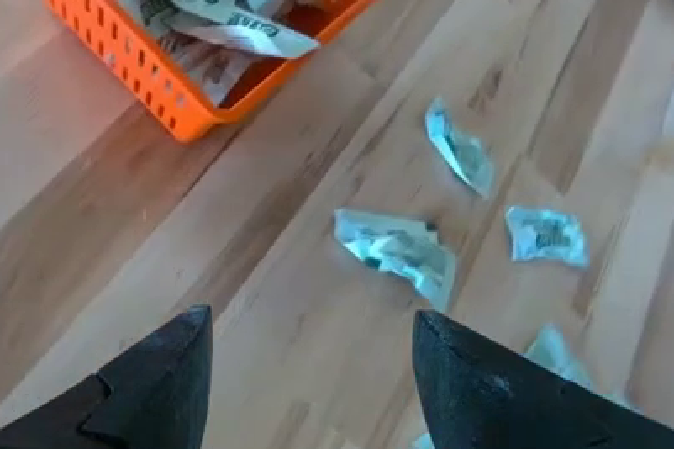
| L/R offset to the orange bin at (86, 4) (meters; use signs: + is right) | -0.081 |
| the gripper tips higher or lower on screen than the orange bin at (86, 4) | lower |
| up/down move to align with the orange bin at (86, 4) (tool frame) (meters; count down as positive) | -0.071 |
